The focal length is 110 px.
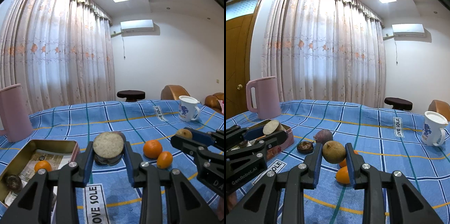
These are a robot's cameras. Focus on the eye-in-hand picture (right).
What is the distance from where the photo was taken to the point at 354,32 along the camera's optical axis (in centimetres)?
142.1

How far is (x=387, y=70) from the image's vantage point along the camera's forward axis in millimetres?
2225

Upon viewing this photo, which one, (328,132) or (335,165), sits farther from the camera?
(328,132)

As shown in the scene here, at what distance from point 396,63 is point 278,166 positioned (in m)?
2.717

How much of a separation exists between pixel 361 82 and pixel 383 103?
913 mm

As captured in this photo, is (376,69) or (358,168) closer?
(358,168)

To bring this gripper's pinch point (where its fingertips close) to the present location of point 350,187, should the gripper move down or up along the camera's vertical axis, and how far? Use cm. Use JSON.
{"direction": "down", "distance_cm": 9.0}

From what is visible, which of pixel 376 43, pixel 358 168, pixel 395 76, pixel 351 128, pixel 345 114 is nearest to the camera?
pixel 358 168

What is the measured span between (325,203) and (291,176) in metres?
0.118

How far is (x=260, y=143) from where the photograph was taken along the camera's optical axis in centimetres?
9.7

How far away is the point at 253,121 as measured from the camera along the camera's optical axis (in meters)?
0.417

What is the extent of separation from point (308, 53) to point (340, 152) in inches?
51.55

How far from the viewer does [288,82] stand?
1.043 m

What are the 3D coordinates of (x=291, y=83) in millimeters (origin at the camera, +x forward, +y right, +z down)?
(1054, -512, -325)

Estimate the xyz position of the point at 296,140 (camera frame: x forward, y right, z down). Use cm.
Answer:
(29.5, -12.5, 8.6)

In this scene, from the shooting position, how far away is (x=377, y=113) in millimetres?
402

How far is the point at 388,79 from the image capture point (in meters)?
2.277

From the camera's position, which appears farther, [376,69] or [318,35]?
[376,69]

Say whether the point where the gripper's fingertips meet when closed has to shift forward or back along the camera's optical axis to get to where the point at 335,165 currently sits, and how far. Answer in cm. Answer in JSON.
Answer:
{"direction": "forward", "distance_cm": 8.3}

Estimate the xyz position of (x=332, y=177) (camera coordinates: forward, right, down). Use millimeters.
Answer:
(179, -9, 127)

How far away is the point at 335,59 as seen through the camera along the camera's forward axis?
4.540ft

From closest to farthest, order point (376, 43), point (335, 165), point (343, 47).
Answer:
point (335, 165) < point (343, 47) < point (376, 43)

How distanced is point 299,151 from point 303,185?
0.664ft

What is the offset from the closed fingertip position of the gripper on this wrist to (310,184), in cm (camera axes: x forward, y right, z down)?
(-6.8, -1.3, 0.5)

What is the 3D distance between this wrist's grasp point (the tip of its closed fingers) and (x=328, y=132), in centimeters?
14.4

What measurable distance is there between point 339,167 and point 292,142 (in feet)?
0.519

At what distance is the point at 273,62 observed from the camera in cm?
85.2
